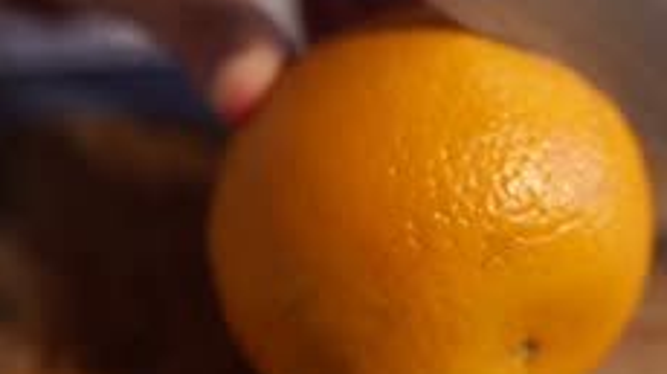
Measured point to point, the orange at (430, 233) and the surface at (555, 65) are 4 centimetres apart.
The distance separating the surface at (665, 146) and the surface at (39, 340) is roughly 13 centimetres.
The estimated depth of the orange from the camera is 36 centimetres.
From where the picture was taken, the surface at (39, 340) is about 42 centimetres away.
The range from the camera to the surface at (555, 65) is 38 centimetres.
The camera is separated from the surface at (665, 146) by 40 centimetres.
